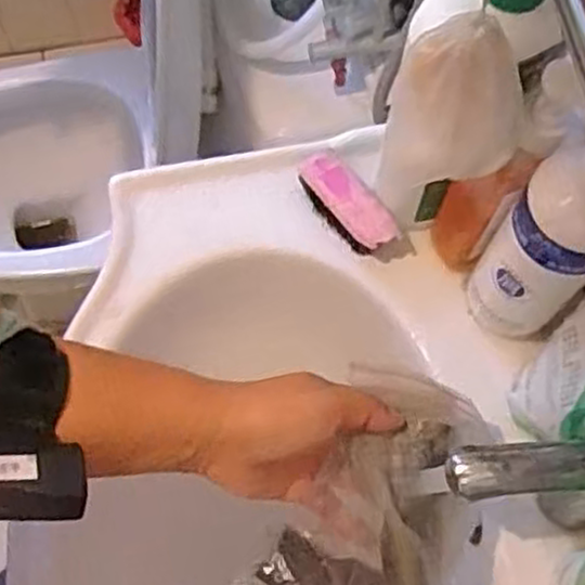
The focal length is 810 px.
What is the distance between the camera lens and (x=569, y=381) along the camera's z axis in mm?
509

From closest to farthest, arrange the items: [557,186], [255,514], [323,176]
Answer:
1. [557,186]
2. [255,514]
3. [323,176]

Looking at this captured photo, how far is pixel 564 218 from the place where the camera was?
0.46m

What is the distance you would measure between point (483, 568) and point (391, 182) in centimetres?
28.2

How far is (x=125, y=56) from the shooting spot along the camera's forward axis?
1.28m

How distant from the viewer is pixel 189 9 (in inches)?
44.27

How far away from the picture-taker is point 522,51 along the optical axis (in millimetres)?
461

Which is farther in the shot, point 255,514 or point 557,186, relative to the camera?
point 255,514

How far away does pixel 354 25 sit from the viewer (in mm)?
842

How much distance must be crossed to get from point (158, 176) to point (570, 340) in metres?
0.34

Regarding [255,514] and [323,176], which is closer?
[255,514]

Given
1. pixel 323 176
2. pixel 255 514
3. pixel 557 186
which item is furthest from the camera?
pixel 323 176

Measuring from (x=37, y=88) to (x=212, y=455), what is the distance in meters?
1.03

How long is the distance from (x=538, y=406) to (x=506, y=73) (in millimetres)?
222

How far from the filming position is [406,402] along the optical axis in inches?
19.41

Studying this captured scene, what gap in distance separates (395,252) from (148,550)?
0.935 feet

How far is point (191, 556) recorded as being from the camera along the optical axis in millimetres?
540

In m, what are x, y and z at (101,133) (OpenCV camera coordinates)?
(-0.323, -0.266, 1.380)

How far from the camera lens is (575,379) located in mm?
505

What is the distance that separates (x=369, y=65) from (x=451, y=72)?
0.48 metres

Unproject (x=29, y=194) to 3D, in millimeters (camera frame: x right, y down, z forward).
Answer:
(-469, -173, 1453)

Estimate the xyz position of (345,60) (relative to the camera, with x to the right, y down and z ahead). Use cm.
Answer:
(5.7, -25.3, 90.4)
